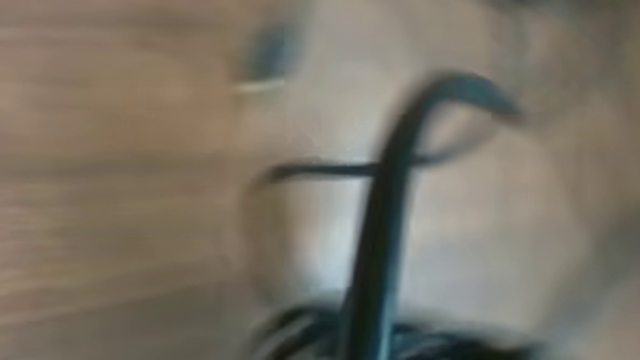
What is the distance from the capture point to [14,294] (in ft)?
0.854

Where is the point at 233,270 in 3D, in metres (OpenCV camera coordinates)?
(-0.040, 0.042, 0.326)

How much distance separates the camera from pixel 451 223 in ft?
1.431

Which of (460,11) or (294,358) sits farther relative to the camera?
(460,11)

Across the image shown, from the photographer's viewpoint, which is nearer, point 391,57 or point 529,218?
point 391,57

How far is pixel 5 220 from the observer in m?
0.260

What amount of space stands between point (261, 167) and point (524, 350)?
26.3 centimetres

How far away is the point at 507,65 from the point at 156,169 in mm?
277

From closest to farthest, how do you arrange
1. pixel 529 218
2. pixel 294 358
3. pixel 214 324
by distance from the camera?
pixel 214 324
pixel 294 358
pixel 529 218

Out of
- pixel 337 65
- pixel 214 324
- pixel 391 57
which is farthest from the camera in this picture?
pixel 391 57

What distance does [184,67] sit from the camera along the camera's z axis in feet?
1.027

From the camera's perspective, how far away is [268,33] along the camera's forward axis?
1.132 feet

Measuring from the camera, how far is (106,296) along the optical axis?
0.933 ft

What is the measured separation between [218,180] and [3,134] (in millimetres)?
94

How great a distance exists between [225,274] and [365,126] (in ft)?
0.389

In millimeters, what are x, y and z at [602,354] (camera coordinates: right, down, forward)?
(239, 147, 570)

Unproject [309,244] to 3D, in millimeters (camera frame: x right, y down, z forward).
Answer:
(-5, 33, 357)

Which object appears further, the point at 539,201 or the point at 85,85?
the point at 539,201

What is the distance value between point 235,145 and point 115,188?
6.3 centimetres

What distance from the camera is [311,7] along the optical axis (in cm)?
36.4

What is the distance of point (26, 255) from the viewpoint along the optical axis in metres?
0.265

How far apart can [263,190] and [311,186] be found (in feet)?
0.100

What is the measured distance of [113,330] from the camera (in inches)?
11.22
